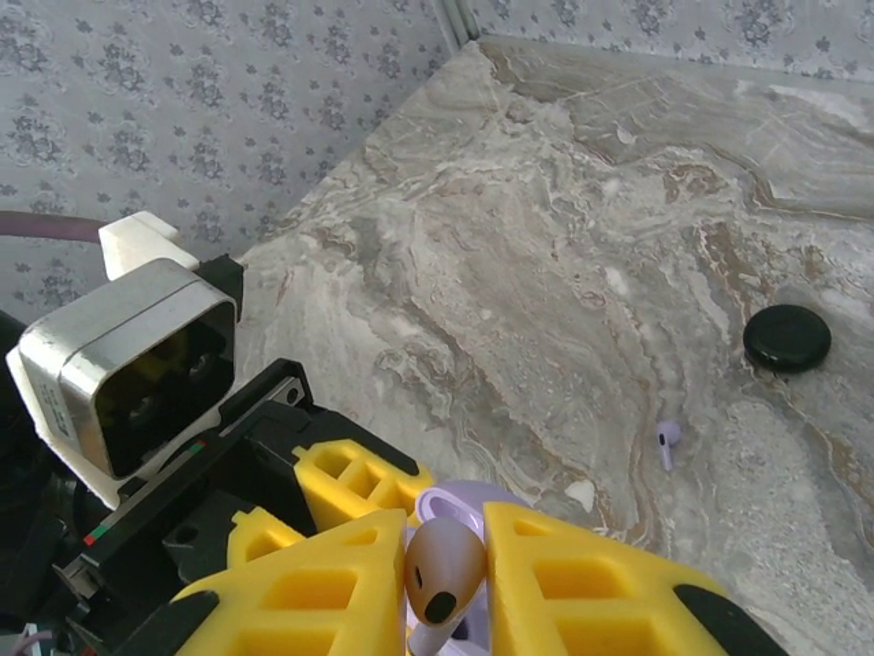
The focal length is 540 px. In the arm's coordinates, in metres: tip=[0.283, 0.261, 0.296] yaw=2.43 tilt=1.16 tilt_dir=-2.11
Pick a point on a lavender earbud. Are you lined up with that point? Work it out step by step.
Lavender earbud: pixel (440, 571)
Going straight down, the gripper lands at: (445, 530)
Error right in the image ≈ 0.002 m
Error up in the image ≈ -0.009 m
Image right, in the arm's axes = (cos(yaw), sin(yaw)) = (cos(2.43), sin(2.43)) = (-0.757, 0.653)
Image up, in the arm's axes = (-sin(yaw), cos(yaw)) = (-0.653, -0.757)
Move = error right × image right + error up × image up = 0.002 × (-0.757, 0.653) + (-0.009) × (-0.653, -0.757) = (0.004, 0.008) m
New position = tip + move = (0.283, 0.261) + (0.004, 0.008) = (0.287, 0.269) m
Length of the move = √(0.004² + 0.008²) = 0.009 m
Lined up (within 0.02 m)? 0.009 < 0.02, so yes
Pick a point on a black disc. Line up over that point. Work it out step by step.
Black disc: pixel (787, 338)
Going straight down, the gripper lands at: (445, 530)
Error right in the image ≈ 0.142 m
Error up in the image ≈ 0.177 m
Image right, in the arm's axes = (cos(yaw), sin(yaw)) = (cos(2.43), sin(2.43)) = (-0.757, 0.653)
Image up, in the arm's axes = (-sin(yaw), cos(yaw)) = (-0.653, -0.757)
Move = error right × image right + error up × image up = 0.142 × (-0.757, 0.653) + 0.177 × (-0.653, -0.757) = (-0.223, -0.041) m
New position = tip + move = (0.283, 0.261) + (-0.223, -0.041) = (0.060, 0.220) m
Length of the move = √((-0.223)² + (-0.041)²) = 0.227 m
Lined up to begin with (within 0.02 m)? 0.227 ≥ 0.02, so no
